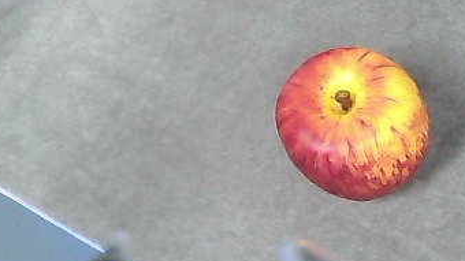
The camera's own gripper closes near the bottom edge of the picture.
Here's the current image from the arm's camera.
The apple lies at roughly 27.9 cm from the camera.
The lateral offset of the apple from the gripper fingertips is 6.5 cm to the right.
